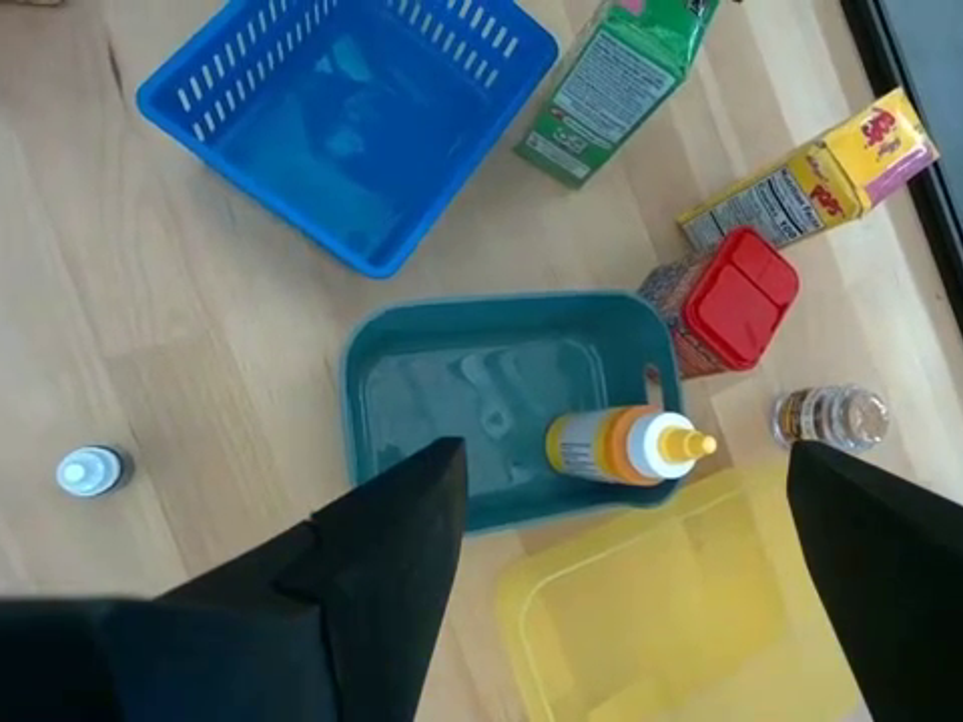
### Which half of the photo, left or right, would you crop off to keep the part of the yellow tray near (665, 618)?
left

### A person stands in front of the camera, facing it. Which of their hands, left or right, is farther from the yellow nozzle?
right

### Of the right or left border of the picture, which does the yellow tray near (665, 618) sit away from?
left

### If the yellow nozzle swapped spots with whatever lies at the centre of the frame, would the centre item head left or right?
right

